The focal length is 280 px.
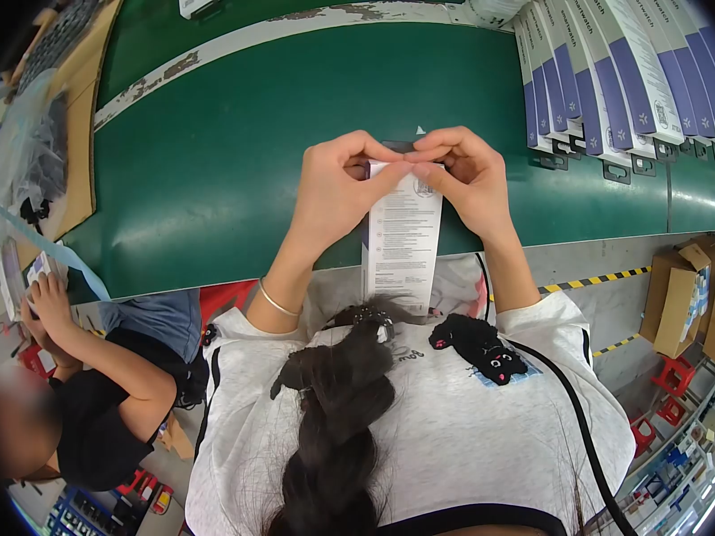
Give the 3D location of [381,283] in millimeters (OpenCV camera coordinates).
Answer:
(25, 17, 293)

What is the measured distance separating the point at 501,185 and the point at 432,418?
0.20 m

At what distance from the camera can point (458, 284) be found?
1.304 ft

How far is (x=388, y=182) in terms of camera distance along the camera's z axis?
0.22 meters

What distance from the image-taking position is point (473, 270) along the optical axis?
0.44 meters

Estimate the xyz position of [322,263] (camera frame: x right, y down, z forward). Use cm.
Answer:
(-4.0, -0.5, 31.5)

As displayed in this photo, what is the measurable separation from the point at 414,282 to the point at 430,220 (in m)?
0.07

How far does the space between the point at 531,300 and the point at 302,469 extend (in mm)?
299

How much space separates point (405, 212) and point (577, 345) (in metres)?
0.25

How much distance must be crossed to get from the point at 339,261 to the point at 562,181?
314 mm

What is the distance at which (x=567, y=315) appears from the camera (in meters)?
0.29

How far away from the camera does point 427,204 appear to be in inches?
9.93

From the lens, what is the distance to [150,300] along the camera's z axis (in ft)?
1.71

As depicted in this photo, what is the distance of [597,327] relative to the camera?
3.665 ft

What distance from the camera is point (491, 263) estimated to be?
284 millimetres

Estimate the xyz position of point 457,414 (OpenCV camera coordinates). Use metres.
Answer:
(0.066, 0.098, 0.156)

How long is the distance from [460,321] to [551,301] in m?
0.16

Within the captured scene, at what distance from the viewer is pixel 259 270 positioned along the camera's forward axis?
1.010 feet
